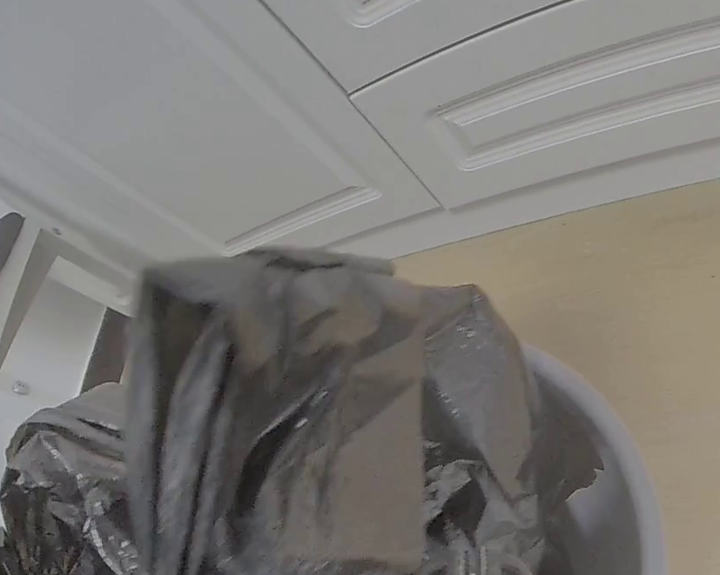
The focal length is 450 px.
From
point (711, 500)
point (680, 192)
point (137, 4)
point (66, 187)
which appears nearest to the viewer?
point (711, 500)

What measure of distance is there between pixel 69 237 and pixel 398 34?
0.569 m

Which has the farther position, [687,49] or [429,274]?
[429,274]

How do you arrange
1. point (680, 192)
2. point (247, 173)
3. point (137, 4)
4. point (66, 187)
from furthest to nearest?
point (66, 187) > point (247, 173) > point (680, 192) > point (137, 4)

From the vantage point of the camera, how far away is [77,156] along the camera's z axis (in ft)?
1.762

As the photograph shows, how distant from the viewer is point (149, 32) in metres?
0.373

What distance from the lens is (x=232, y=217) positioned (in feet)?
2.023

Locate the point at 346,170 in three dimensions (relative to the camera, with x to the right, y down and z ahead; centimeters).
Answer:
(-1.7, -13.0, 50.4)

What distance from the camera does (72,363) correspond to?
107.6cm

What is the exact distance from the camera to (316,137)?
46.5 cm

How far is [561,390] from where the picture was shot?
0.185 meters

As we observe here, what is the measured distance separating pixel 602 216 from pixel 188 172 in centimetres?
49.8

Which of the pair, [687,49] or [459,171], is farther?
[459,171]

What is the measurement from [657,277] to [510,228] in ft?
0.661

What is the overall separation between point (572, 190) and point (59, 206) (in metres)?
0.721

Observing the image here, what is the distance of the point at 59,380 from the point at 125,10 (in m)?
0.992

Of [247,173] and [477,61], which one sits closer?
[477,61]

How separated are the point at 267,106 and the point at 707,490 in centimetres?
54.0

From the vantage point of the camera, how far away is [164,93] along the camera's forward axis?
43.5 cm

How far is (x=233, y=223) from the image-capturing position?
627mm

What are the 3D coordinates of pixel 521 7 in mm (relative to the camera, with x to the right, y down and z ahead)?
(113, -217, 298)

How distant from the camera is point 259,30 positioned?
0.361 m

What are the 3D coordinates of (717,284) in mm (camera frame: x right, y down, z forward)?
(347, -10, 352)
